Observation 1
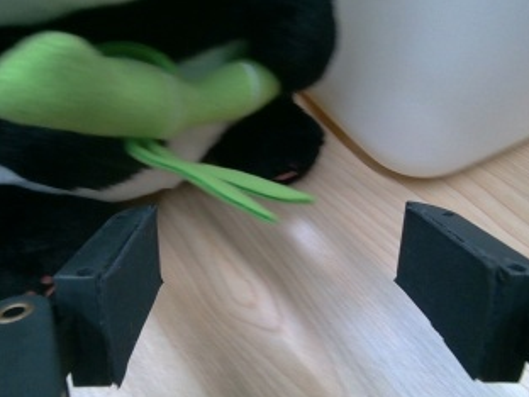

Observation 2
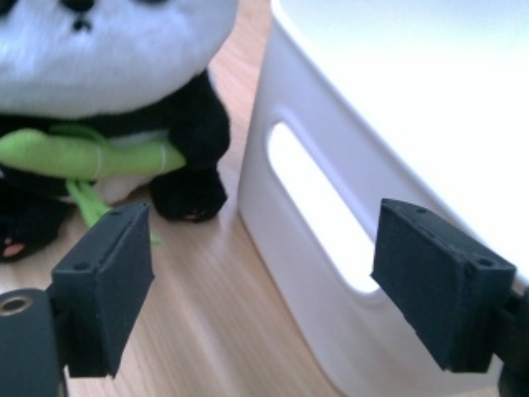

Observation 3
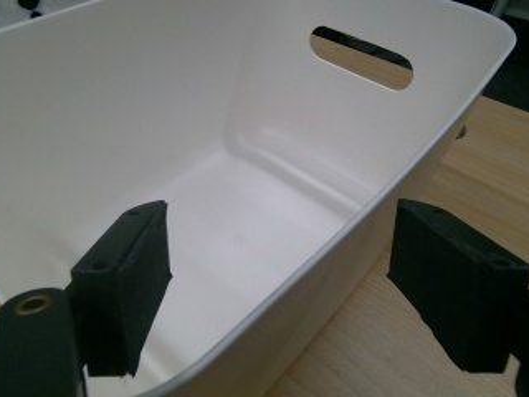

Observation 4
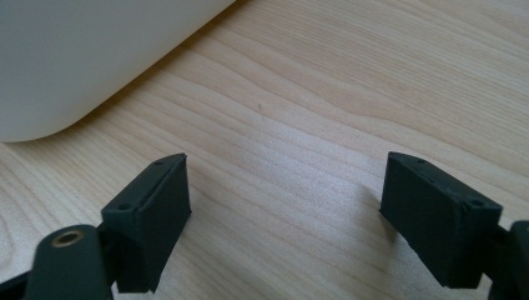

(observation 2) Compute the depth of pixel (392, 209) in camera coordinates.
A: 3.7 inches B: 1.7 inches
A
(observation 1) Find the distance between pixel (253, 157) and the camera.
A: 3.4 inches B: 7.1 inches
B
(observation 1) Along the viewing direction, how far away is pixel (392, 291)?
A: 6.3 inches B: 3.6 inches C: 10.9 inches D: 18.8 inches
A
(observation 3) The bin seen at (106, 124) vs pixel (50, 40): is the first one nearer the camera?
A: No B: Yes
A
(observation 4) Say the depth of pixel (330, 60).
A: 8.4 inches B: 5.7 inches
B
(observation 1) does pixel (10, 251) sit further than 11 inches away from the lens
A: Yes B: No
B
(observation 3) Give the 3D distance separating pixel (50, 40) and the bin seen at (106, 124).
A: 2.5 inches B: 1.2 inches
A
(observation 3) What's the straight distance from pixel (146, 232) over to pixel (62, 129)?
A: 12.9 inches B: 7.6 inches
B
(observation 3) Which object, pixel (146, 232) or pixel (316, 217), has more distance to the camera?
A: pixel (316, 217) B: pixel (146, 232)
A
